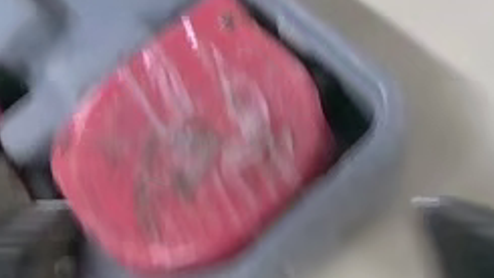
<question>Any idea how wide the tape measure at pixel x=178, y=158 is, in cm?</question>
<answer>5.7 centimetres</answer>
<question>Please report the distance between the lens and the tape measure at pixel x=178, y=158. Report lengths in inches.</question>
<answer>6.5 inches</answer>
